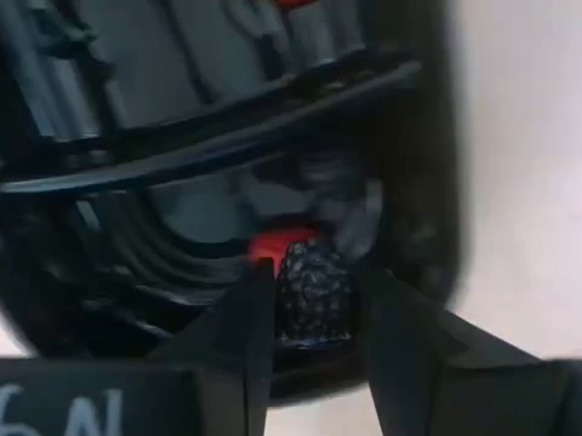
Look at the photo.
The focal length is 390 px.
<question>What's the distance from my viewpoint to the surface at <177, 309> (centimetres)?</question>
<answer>17.7</answer>
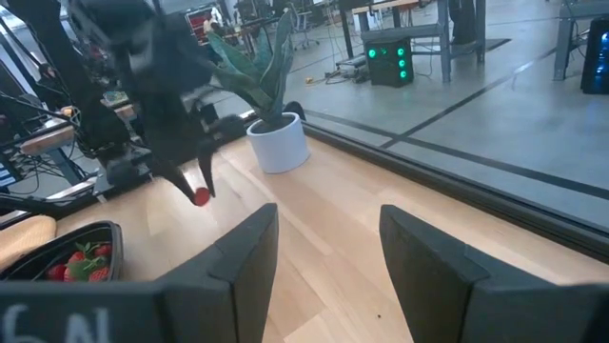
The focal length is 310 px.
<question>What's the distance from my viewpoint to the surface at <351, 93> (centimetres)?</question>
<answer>362.7</answer>
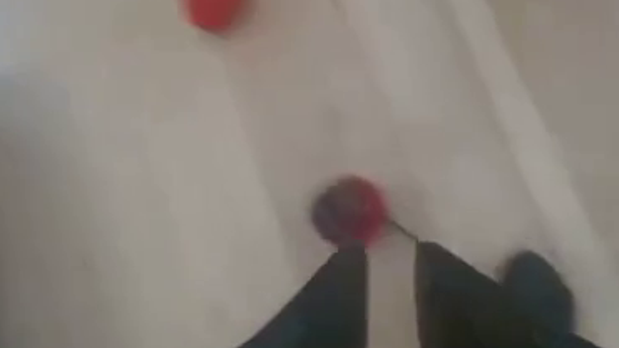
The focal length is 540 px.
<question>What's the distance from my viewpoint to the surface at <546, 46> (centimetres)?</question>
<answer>18.1</answer>
